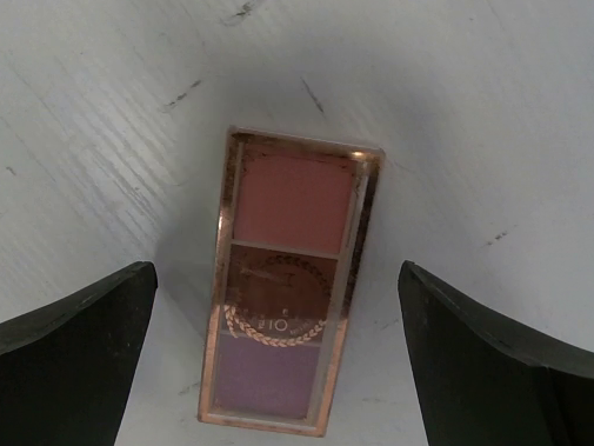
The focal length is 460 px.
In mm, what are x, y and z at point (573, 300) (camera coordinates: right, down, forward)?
(96, 27, 159)

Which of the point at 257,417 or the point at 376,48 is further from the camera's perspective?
the point at 257,417

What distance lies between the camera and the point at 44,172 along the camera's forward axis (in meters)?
0.146

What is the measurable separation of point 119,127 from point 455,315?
110 millimetres

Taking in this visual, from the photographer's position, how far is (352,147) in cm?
13.6

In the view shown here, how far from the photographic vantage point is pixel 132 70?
0.136 metres

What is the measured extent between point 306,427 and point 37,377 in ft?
0.358

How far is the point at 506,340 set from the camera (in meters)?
0.084

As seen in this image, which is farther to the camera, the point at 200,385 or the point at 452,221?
the point at 200,385

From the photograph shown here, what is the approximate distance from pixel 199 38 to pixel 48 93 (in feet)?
0.162

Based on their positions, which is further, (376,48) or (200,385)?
(200,385)

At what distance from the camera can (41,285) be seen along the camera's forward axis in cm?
15.8

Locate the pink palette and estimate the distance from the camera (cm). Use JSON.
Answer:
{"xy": [289, 311], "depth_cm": 15.3}

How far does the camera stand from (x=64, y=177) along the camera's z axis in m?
0.146

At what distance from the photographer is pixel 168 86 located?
0.137 m

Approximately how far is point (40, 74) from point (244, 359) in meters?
0.111

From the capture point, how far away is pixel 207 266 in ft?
0.512

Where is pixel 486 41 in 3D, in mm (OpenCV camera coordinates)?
(55, -53, 133)
